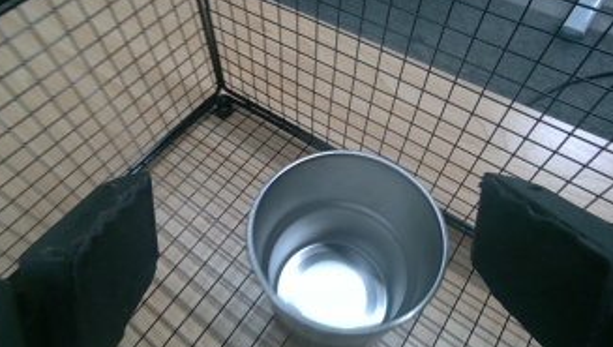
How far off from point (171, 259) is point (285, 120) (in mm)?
125

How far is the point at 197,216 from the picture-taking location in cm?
26.3

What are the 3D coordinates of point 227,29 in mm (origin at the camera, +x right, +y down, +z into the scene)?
(-72, -132, 366)

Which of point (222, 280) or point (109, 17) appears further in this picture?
point (109, 17)

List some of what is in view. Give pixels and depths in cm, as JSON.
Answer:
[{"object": "empty metal cup", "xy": [347, 246], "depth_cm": 24.0}]

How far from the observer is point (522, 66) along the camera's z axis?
1.164m

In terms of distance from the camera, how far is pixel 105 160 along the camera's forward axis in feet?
0.945

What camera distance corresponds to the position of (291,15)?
0.379m

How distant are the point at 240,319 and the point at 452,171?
0.553ft

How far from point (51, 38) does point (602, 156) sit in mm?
461

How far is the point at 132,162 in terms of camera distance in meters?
0.288

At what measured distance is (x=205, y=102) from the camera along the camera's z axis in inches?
12.22

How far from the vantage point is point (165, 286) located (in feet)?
0.780

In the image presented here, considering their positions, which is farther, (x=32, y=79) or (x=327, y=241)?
(x=32, y=79)

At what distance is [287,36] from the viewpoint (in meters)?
0.362

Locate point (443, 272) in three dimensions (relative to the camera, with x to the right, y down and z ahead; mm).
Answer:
(48, 35, 148)

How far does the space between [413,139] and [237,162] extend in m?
0.127

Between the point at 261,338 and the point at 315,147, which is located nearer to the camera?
the point at 261,338
